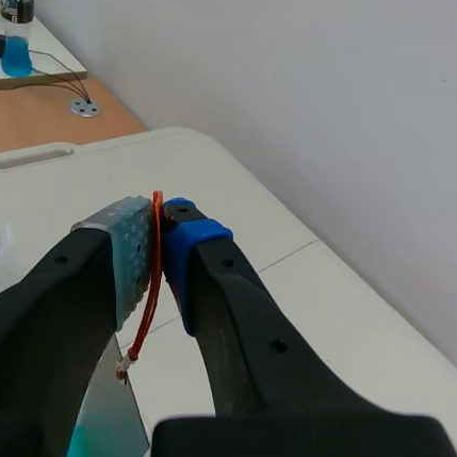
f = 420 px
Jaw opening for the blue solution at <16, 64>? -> ~0.060 meters
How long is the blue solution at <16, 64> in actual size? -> ~0.091 meters
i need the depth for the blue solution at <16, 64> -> ~0.979 meters
